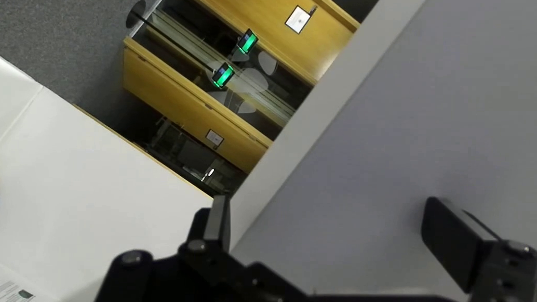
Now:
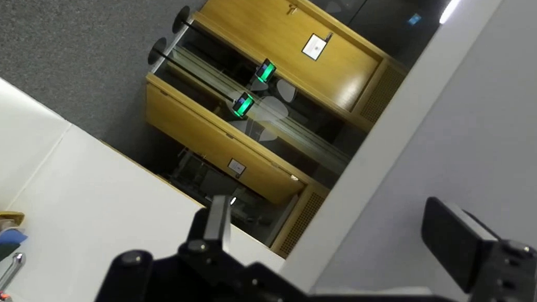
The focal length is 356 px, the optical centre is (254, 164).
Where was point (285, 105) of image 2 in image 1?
[266, 78]
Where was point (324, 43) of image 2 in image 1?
[308, 17]
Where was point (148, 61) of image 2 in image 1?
[126, 24]
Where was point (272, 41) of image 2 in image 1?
[255, 11]
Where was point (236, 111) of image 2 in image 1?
[216, 81]
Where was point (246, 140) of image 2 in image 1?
[225, 112]
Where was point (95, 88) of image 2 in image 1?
[69, 49]
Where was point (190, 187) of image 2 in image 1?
[168, 157]
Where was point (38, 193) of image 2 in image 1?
[8, 155]
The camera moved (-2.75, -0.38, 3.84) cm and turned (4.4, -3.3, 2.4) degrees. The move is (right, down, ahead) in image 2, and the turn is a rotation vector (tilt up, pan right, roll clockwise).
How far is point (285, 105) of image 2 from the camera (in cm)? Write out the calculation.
Same point in image 1: (266, 78)
Lens distortion: small
Corrected for the turn = (266, 78) rotated by (-4.4, 3.3, -2.4) degrees = (283, 105)
Parallax in x = 283 - 285 = -2 px, too small to triangulate
Estimated depth ≈ 489.0 cm
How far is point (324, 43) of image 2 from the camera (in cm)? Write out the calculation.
Same point in image 1: (308, 17)
Lens distortion: small
Corrected for the turn = (308, 17) rotated by (-4.4, 3.3, -2.4) degrees = (322, 44)
Parallax in x = 322 - 324 = -2 px, too small to triangulate
Estimated depth ≈ 486.6 cm
